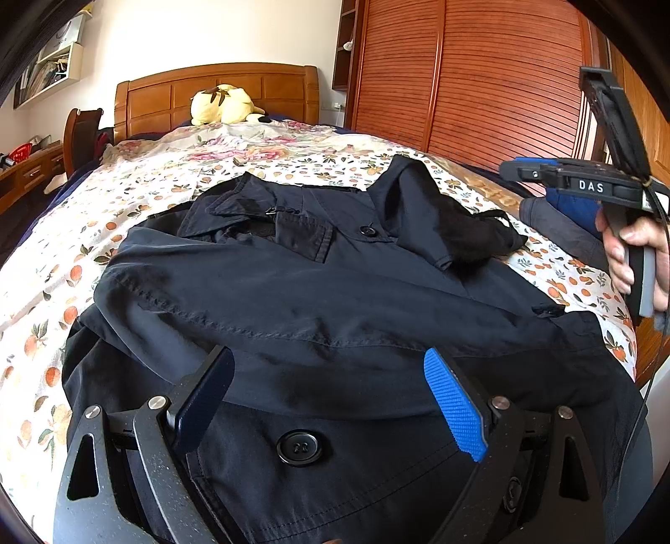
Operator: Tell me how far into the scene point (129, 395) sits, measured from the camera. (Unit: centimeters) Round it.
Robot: Point (129, 395) sits 12 cm from the camera.
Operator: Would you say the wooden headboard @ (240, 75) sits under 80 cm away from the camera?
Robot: No.
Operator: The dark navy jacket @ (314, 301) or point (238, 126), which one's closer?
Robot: Of point (238, 126) and the dark navy jacket @ (314, 301), the one in front from the camera's view is the dark navy jacket @ (314, 301).
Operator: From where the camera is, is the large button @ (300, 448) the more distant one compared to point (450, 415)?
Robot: Yes.
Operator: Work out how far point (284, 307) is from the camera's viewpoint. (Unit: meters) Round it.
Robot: Point (284, 307) has a depth from the camera of 0.20 m.
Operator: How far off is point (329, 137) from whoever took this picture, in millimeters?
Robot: In this image, the depth of point (329, 137) is roughly 1024 mm.
